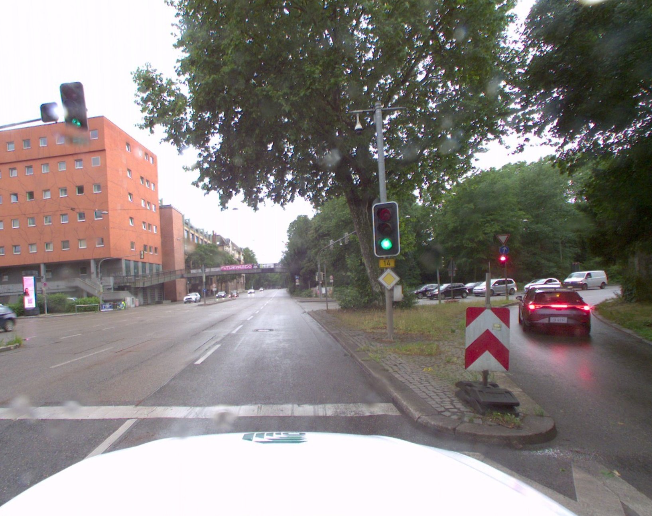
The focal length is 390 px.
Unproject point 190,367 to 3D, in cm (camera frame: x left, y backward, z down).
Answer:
(269, -715, 212)

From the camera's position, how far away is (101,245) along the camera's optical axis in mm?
52434

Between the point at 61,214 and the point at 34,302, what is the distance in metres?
21.2

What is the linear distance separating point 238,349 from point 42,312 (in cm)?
4311

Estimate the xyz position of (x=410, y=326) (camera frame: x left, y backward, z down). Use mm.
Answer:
(-2627, -13006, 2219)

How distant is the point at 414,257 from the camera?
200 feet

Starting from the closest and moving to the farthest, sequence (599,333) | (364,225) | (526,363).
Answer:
1. (526,363)
2. (599,333)
3. (364,225)

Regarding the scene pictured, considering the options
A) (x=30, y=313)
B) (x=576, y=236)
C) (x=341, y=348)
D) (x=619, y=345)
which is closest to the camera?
(x=341, y=348)

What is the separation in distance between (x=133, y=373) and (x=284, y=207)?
73.0ft

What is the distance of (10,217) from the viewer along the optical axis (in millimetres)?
52746

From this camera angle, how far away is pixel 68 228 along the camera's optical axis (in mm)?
52547

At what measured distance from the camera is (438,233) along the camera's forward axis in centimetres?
6302

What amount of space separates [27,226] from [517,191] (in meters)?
74.4

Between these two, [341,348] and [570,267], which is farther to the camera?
[570,267]

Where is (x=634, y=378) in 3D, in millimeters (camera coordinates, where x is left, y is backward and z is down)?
(-5165, -7362, 2050)

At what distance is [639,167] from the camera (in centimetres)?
1730

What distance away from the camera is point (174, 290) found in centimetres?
7428

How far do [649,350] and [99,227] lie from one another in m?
59.0

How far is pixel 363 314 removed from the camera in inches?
718

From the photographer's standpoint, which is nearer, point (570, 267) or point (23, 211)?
point (23, 211)

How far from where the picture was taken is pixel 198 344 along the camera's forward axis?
1056cm

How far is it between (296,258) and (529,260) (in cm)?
3449

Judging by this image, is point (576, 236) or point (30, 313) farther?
point (30, 313)
